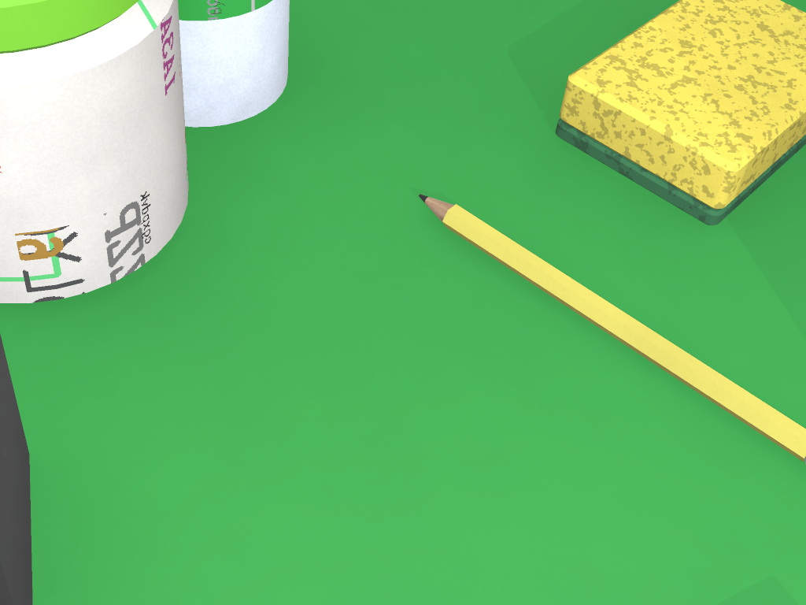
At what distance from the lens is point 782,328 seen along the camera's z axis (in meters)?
0.337

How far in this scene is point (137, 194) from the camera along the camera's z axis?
30.5 centimetres

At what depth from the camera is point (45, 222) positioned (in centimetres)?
29.1

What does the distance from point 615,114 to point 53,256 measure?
17.7cm

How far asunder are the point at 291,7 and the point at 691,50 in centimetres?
14.5

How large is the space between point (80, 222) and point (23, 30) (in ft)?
0.186

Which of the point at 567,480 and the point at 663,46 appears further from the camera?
the point at 663,46

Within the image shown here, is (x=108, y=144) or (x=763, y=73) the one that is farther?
(x=763, y=73)

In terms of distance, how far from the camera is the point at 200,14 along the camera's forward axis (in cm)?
34.6

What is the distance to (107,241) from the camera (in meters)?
0.306

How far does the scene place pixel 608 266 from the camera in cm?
34.9

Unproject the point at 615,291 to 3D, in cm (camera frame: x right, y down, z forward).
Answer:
(6.2, -0.3, 34.2)

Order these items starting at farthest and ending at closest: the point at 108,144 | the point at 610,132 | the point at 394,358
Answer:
the point at 610,132 → the point at 394,358 → the point at 108,144

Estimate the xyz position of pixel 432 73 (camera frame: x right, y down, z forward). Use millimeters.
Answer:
(10, -80, 408)

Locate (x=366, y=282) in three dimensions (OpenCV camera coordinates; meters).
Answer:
(-0.011, -0.006, 0.335)

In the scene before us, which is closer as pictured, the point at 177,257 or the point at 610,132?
the point at 177,257

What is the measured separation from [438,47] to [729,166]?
0.398 ft

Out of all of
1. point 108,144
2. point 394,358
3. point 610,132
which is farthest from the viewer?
point 610,132

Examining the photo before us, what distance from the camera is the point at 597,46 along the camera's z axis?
1.405 feet

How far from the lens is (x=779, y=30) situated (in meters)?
0.401

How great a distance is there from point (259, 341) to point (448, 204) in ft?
0.246

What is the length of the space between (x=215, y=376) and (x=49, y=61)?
0.298 feet

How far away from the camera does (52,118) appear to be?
271 mm
